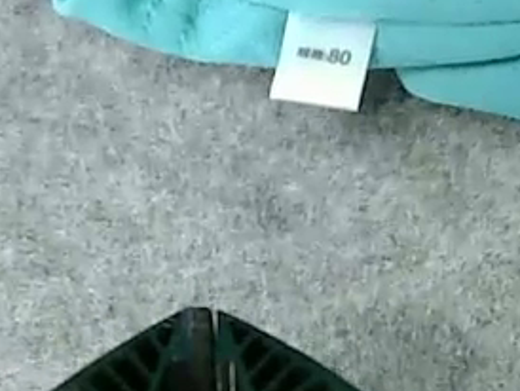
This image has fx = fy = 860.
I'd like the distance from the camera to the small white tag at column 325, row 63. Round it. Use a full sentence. The z-distance from the camera to the small white tag at column 325, row 63 is 5 in.
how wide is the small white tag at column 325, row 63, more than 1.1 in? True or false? false
